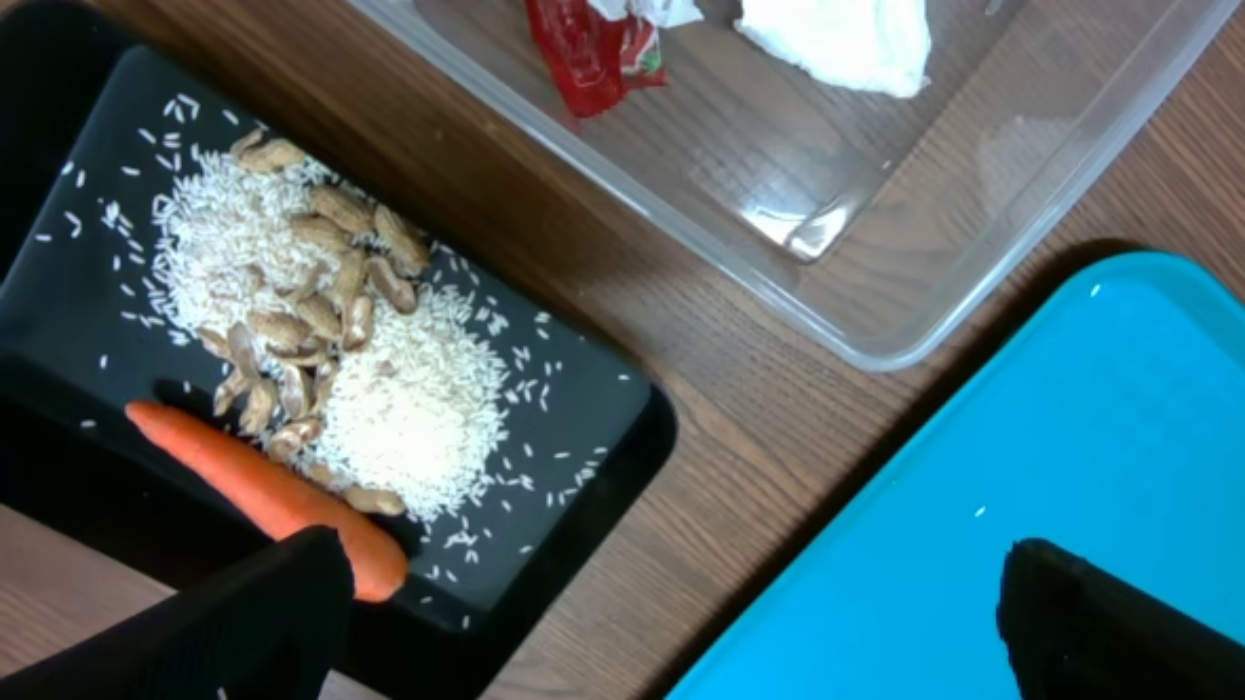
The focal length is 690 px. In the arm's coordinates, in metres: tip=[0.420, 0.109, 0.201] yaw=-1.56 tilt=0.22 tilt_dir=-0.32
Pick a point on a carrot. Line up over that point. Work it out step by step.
Carrot: at (269, 492)
Going straight down, the gripper lands at: (641, 281)
Gap right in the image ≈ -0.160 m
Gap up in the image ≈ -0.088 m
Image right, in the arm's axes = (cos(yaw), sin(yaw)) = (cos(-1.56), sin(-1.56)) = (0.011, -1.000)
Image up, in the arm's axes = (-sin(yaw), cos(yaw)) = (1.000, 0.011)
Move = gap right * image right + gap up * image up = -0.160 * (0.011, -1.000) + (-0.088) * (1.000, 0.011) = (-0.090, 0.159) m
Target = tip + move = (0.420, 0.109) + (-0.090, 0.159) = (0.330, 0.268) m
Distance to move = sqrt((-0.090)^2 + 0.159^2) = 0.183 m
Lined up already (within 0.02 m)? 0.183 >= 0.02, so no
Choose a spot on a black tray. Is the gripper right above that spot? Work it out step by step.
Black tray: at (91, 85)
Going straight down, the gripper lands at: (641, 281)
Gap right in the image ≈ -0.208 m
Gap up in the image ≈ 0.078 m
Image right, in the arm's axes = (cos(yaw), sin(yaw)) = (cos(-1.56), sin(-1.56)) = (0.011, -1.000)
Image up, in the arm's axes = (-sin(yaw), cos(yaw)) = (1.000, 0.011)
Move = gap right * image right + gap up * image up = -0.208 * (0.011, -1.000) + 0.078 * (1.000, 0.011) = (0.076, 0.209) m
Target = tip + move = (0.420, 0.109) + (0.076, 0.209) = (0.496, 0.318) m
Distance to move = sqrt(0.076^2 + 0.209^2) = 0.222 m
Lined up (within 0.02 m)? 0.222 >= 0.02, so no
